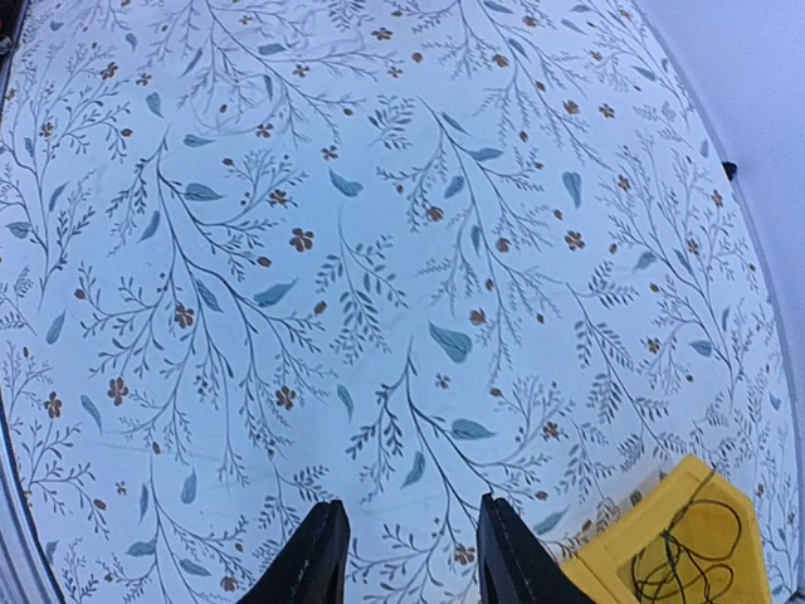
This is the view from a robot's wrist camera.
how far in front of the tool tip is the yellow bin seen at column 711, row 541, along the approach
7 centimeters
How far left or right should I steer the arm to line up with the yellow bin?
Right: 24 centimeters
how much up/down does the arm need to go, in the gripper's own frame, to face the yellow bin straight on
Down: 19 centimeters
